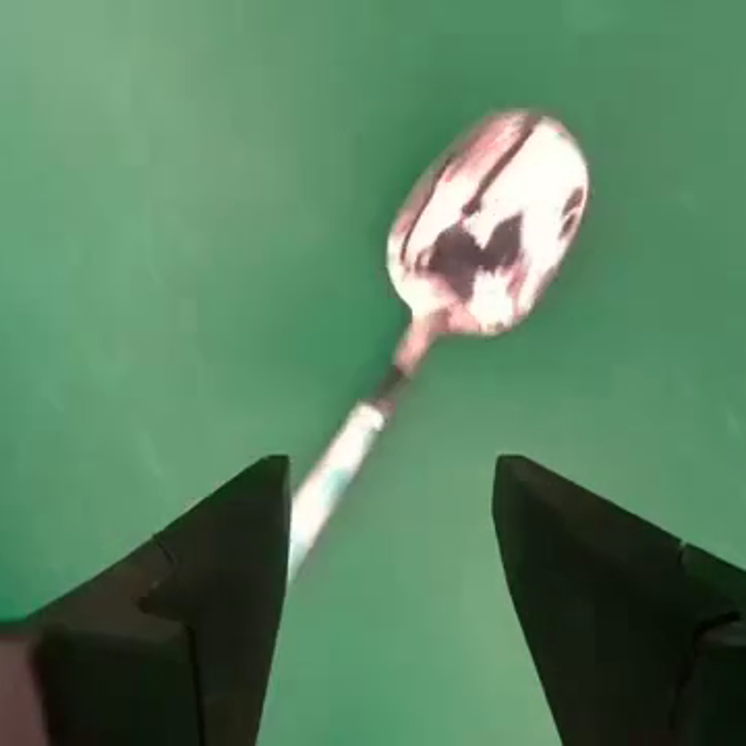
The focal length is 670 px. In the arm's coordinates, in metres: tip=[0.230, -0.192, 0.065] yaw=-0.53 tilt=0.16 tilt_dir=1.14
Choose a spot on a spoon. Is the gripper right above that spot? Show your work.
Spoon: at (465, 247)
Spot straight below the gripper: (379, 407)
Offset right in the picture ≈ 0.018 m
Offset up in the picture ≈ 0.039 m
Picture right, in the arm's axes = (cos(yaw), sin(yaw)) = (cos(-0.53), sin(-0.53)) = (0.863, -0.506)
Picture up, in the arm's axes = (-sin(yaw), cos(yaw)) = (0.506, 0.863)
Move = offset right * picture right + offset up * picture up = 0.018 * (0.863, -0.506) + 0.039 * (0.506, 0.863) = (0.035, 0.025) m
Target = tip + move = (0.230, -0.192) + (0.035, 0.025) = (0.265, -0.167) m
Length of the move = sqrt(0.035^2 + 0.025^2) = 0.043 m
Lined up (within 0.02 m)? 0.043 >= 0.02, so no
